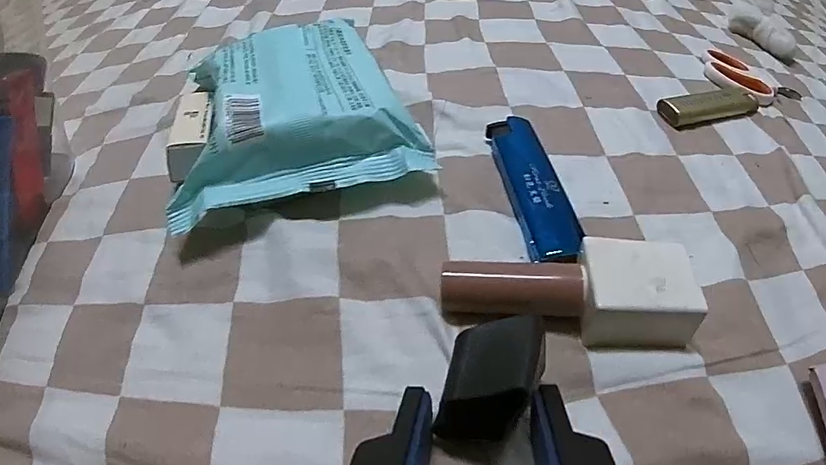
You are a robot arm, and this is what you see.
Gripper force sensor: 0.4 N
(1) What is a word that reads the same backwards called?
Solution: It is called a palindrome.
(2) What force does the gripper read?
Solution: 0.4 N
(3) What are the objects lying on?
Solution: They are lying on a brown and white checkered cloth.
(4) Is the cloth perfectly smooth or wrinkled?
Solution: The cloth is slightly wrinkled.
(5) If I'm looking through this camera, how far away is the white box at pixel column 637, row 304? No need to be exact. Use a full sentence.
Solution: The distance between the lens and the white box at pixel column 637, row 304 is 0.13 m.
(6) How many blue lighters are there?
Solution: Just one
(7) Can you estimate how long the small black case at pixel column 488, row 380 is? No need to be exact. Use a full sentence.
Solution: The physical length of the small black case at pixel column 488, row 380 comes to roughly 0.03 m.
